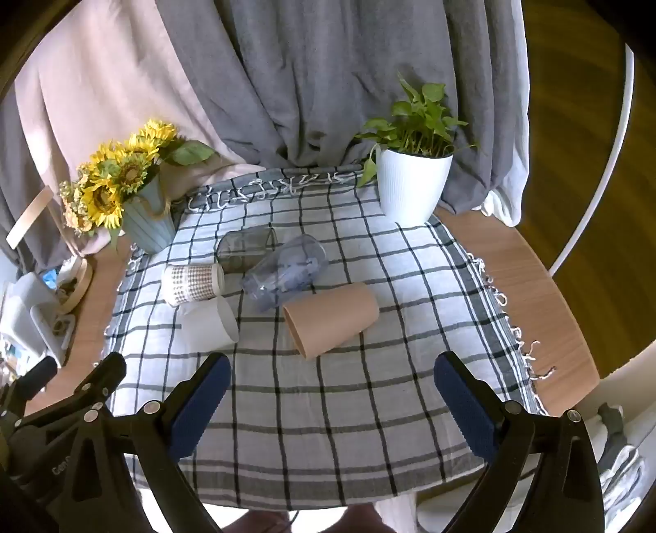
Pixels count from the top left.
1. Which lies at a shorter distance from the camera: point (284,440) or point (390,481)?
Point (390,481)
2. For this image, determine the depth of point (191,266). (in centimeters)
36.0 centimetres
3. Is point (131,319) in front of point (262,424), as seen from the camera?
No
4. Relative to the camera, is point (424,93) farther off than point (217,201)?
No
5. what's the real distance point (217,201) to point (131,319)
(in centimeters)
34.3 centimetres
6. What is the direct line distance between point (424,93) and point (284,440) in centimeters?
56.2 centimetres
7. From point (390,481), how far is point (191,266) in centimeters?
41.1 centimetres
